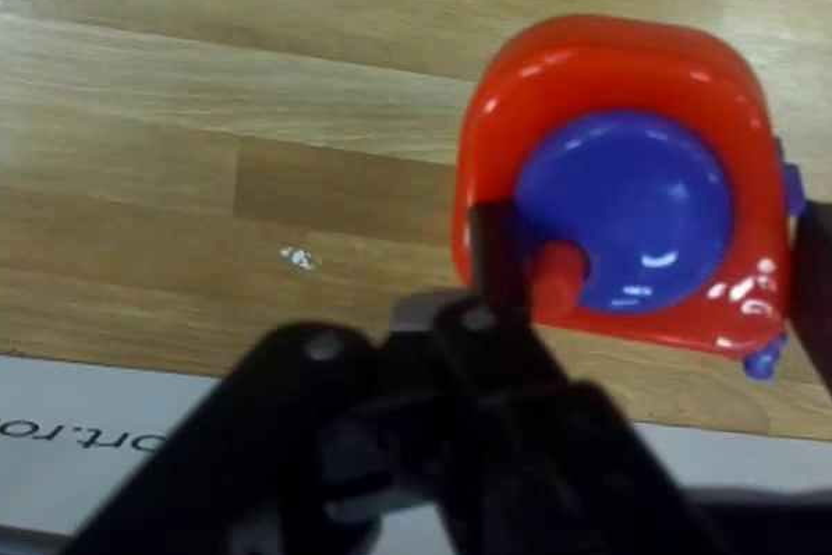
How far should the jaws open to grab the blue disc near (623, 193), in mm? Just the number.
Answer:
34
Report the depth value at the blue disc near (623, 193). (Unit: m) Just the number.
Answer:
0.157
